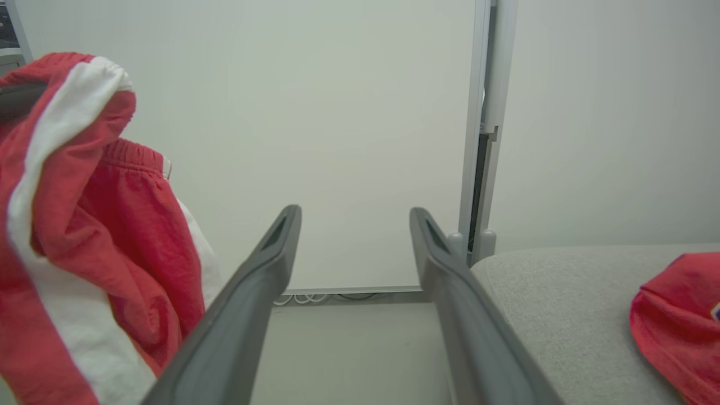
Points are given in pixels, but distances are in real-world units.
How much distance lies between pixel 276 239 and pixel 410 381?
64.7cm

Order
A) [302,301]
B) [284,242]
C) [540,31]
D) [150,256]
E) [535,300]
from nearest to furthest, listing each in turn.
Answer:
[284,242], [150,256], [535,300], [540,31], [302,301]

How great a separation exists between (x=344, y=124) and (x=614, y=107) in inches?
22.97

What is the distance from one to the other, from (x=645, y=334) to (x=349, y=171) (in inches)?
20.72

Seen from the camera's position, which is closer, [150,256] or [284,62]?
[150,256]

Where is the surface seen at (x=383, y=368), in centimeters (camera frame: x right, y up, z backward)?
(5.8, -38.6, -62.2)

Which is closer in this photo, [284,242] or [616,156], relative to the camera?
[284,242]

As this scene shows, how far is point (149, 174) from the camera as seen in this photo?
0.169 m

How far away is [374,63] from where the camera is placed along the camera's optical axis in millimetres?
549

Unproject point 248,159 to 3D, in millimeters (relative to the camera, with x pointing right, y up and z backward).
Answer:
(-252, 94, -631)

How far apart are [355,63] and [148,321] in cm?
53.5

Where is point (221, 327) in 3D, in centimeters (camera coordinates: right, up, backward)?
(-3.0, -2.8, -6.0)

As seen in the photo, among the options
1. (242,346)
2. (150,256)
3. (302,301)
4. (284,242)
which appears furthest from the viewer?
(302,301)

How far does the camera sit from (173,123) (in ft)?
1.978

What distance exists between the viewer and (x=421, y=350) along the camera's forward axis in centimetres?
66.2

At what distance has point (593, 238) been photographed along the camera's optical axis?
69.3 centimetres

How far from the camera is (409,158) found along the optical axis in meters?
0.622

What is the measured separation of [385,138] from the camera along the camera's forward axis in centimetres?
60.5

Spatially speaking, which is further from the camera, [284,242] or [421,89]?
[421,89]

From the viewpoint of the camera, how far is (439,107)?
1.899ft

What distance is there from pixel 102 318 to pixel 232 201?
555 mm

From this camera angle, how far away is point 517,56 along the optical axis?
1.772 feet

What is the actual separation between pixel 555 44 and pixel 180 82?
30.30 inches
